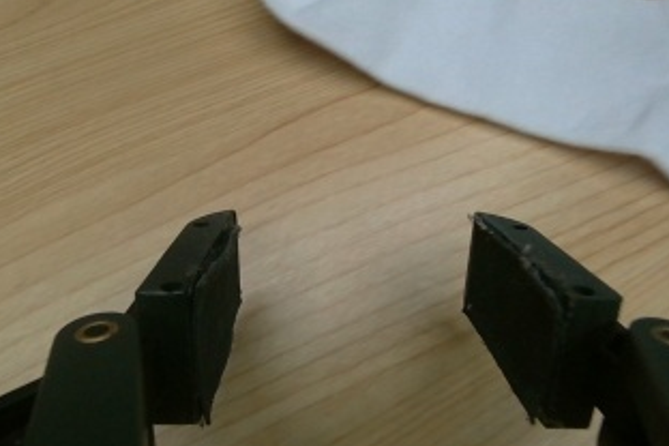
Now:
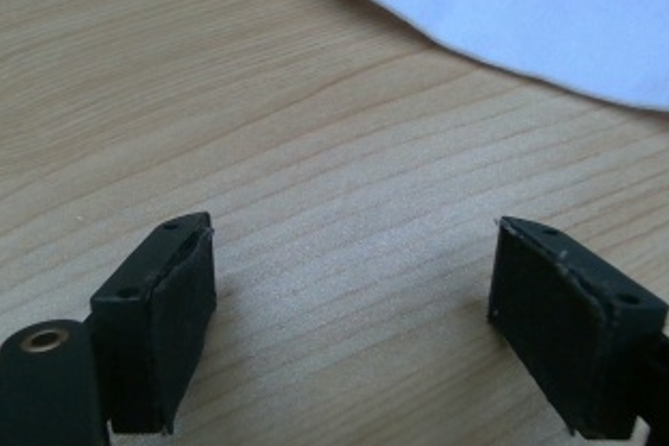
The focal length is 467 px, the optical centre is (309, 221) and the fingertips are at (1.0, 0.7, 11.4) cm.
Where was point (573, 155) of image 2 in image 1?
[517, 197]
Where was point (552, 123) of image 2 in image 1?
[496, 164]
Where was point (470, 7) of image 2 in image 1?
[416, 44]
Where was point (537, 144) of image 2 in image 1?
[481, 186]
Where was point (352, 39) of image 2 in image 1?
[297, 81]
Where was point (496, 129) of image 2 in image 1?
[438, 173]
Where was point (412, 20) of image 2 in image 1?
[355, 60]
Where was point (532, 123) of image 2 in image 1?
[477, 164]
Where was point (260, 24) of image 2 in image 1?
[206, 67]
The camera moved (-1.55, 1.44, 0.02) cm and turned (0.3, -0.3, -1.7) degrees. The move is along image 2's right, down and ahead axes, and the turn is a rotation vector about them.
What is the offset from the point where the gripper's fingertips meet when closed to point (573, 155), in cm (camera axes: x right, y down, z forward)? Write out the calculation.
Same point in image 1: (517, 197)
Lens distortion: small
Corrected for the turn = (517, 197) rotated by (-0.3, 0.3, 1.7) degrees = (520, 206)
Parallax in x = 520 - 573 = -53 px
Pixels from centre = 520 - 309 = 211 px
Depth = (focal length * move right - pixels from centre * move ahead) / parallax = (467 * (-1.55) - 211 * 0.02) / (-53) = (-723.85 - 4.22) / (-53) = -728.07 / (-53) = 13.7 cm
Right of the camera = (x - centre x) * depth / focal length = (573 - 309) * 13.7 / 467 = 7.7 cm
Down from the camera = (y - centre y) * depth / focal length = (155 - 221) * 13.7 / 467 = -1.9 cm
From the fingertips = (right, down, depth) - fingertips = (7.7, -1.9, 13.7) - (1.0, 0.7, 11.4) = (6.7, -2.6, 2.3) cm
Would closing now pinch that exact spot? no
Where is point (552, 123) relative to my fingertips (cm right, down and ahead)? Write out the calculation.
Same point in image 1: (496, 164)
Lens distortion: small
Corrected for the turn = (496, 164) rotated by (-0.3, 0.3, 1.7) degrees = (500, 172)
Parallax in x = 500 - 552 = -52 px
Pixels from centre = 500 - 309 = 191 px
Depth = (focal length * move right - pixels from centre * move ahead) / parallax = (467 * (-1.55) - 191 * 0.02) / (-52) = (-723.85 - 3.82) / (-52) = -727.67 / (-52) = 14.0 cm
Right of the camera = (x - centre x) * depth / focal length = (552 - 309) * 14.0 / 467 = 7.3 cm
Down from the camera = (y - centre y) * depth / focal length = (123 - 221) * 14.0 / 467 = -2.9 cm
From the fingertips = (right, down, depth) - fingertips = (7.3, -2.9, 14.0) - (1.0, 0.7, 11.4) = (6.3, -3.6, 2.6) cm
Would closing now pinch that exact spot? no
